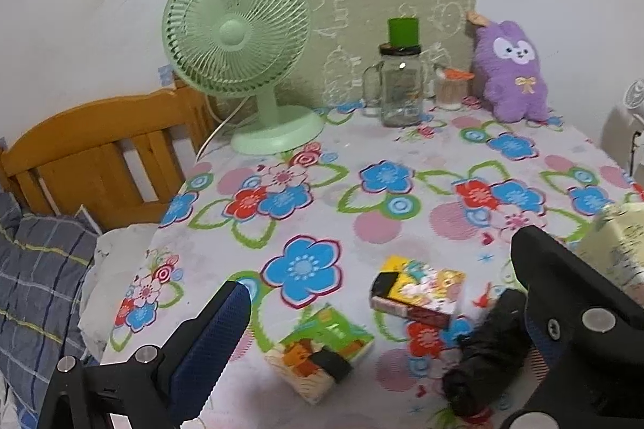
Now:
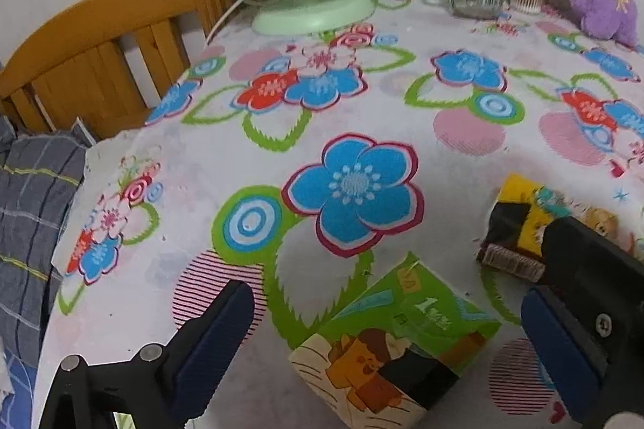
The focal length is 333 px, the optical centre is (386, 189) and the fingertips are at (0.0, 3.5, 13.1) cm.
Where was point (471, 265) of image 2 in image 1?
[368, 309]
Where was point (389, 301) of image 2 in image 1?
[313, 325]
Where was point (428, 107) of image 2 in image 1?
[352, 212]
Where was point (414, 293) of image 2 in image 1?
[327, 321]
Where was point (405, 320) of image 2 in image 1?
[321, 334]
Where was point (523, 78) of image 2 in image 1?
[426, 179]
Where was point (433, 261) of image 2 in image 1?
[344, 307]
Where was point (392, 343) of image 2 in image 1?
[314, 345]
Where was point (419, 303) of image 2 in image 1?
[329, 326]
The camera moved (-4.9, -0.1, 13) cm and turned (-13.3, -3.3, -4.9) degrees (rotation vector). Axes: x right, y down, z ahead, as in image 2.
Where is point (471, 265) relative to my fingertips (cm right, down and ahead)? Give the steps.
Same point in image 1: (368, 309)
Lens distortion: small
With the camera's turn undone = (368, 309) rotated by (13.3, 3.3, 4.9) degrees = (381, 226)
Shift in x = 381 - 471 = -90 px
Pixels from centre = 381 - 386 = -5 px
Depth = (focal length * move right - pixels from centre * move ahead) / shift = (333 * (-4.9) - (-5) * 13) / (-90) = (-1631.7 - (-65)) / (-90) = -1566.7 / (-90) = 17.4 cm
Right of the camera ≈ 4.6 cm
Down from the camera ≈ 4.1 cm
Offset = (right, down, depth) - fingertips = (4.6, 4.1, 17.4) - (0.0, 3.5, 13.1) = (4.6, 0.6, 4.3) cm
Would the fingertips close on that exact spot? no
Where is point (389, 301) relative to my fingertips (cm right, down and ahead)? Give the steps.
Same point in image 1: (313, 325)
Lens distortion: too large to triangulate
Depth by eye ≈ 12.4 cm
Right of the camera = (x - centre x) * depth / focal length = (389 - 386) * 12.4 / 333 = 0.1 cm
Down from the camera = (y - centre y) * depth / focal length = (301 - 189) * 12.4 / 333 = 4.2 cm
Offset = (right, down, depth) - fingertips = (0.1, 4.2, 12.4) - (0.0, 3.5, 13.1) = (0.1, 0.7, -0.7) cm
Would the fingertips close on that exact spot? yes
